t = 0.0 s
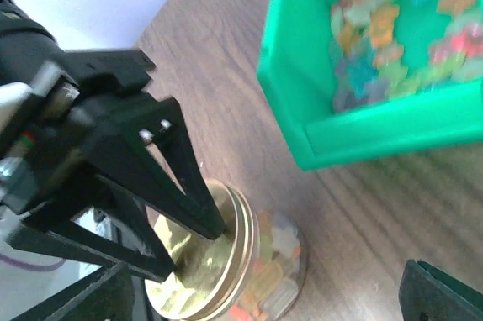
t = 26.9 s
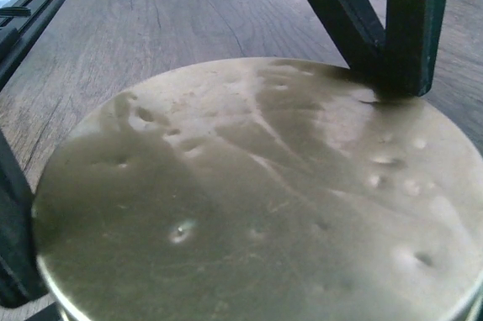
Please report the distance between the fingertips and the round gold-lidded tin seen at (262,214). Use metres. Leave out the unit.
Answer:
0.050
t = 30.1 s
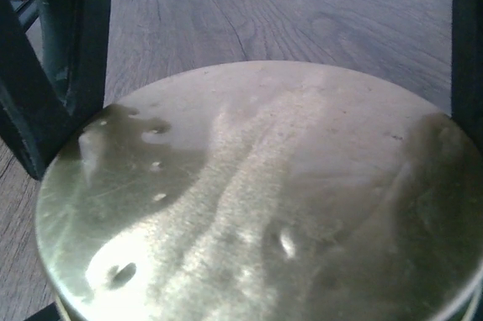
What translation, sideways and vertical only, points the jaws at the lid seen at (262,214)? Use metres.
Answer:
0.001 left, then 0.042 up
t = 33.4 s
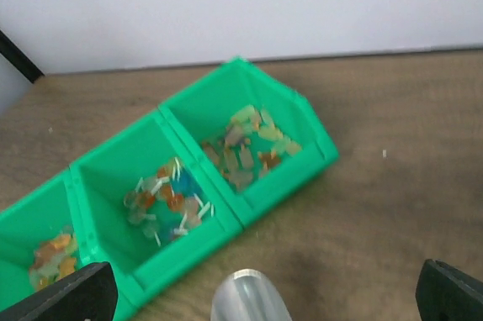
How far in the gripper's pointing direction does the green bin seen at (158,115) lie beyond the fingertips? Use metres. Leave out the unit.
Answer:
0.298
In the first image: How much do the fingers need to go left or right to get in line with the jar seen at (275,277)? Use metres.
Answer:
0.006 right
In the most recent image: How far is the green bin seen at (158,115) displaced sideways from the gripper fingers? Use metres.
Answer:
0.125 left
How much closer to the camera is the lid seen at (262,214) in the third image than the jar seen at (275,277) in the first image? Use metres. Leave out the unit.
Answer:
0.152
